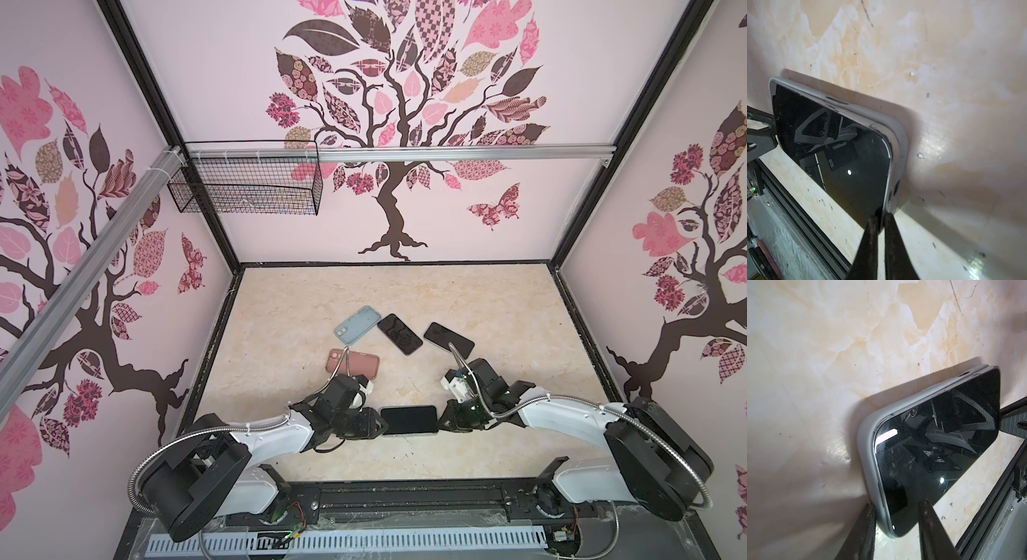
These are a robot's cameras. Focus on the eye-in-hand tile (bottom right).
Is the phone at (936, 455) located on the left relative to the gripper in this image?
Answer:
No
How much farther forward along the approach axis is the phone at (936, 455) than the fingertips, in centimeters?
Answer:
Approximately 2.5 centimeters.
